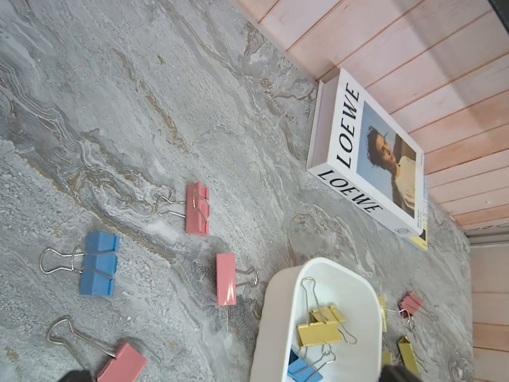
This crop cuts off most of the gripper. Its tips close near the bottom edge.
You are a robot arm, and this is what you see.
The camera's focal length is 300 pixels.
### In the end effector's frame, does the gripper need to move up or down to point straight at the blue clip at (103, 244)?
Down

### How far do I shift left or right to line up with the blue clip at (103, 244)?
11.3cm left

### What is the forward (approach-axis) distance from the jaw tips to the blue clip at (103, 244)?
15.7cm

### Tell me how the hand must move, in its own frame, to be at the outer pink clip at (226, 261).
0.9cm left, 10.5cm down and 19.9cm forward

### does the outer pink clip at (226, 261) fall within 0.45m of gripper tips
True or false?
True

